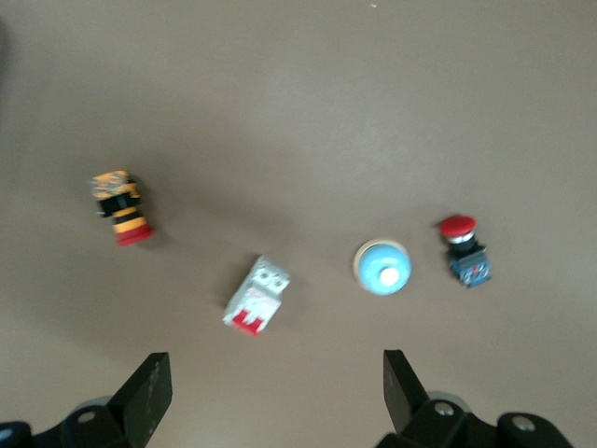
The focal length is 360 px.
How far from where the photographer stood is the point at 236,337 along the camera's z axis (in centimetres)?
44.7

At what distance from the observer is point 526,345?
47.0 cm

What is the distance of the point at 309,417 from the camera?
0.481m

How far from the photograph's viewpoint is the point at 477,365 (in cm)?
47.4

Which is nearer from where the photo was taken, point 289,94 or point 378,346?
point 289,94

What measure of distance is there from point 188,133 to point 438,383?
17.41 inches

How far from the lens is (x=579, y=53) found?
1.258 feet

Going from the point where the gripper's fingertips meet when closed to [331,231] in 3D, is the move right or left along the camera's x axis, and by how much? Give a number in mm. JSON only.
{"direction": "right", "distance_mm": 47}

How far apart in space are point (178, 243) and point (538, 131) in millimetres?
427

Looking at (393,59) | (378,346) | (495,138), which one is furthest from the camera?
(378,346)

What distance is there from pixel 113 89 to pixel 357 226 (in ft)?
0.986

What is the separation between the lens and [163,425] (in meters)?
0.473

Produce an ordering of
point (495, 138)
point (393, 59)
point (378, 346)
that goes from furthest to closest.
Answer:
point (378, 346) > point (495, 138) > point (393, 59)

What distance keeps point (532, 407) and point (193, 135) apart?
56.7 cm

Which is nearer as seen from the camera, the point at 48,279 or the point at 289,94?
the point at 289,94

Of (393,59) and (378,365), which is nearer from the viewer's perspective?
(393,59)

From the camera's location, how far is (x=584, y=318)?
0.463 m

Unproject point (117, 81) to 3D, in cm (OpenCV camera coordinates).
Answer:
(-18.9, -14.8, 36.9)

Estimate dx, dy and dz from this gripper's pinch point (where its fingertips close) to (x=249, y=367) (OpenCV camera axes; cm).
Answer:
(-5.4, 12.1, 29.5)

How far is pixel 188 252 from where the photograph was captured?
1.369 ft

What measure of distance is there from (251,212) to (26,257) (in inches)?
10.35

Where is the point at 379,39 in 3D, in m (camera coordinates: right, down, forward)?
(0.081, -0.192, 0.371)

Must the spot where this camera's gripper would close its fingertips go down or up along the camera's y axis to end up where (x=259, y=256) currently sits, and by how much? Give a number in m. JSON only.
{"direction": "up", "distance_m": 0.024}

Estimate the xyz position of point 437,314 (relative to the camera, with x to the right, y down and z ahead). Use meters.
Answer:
(0.172, 0.111, 0.453)

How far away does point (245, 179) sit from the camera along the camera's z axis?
1.313ft

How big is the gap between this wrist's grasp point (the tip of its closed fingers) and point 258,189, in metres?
0.262

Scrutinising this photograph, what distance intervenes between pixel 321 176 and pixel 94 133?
0.247 metres
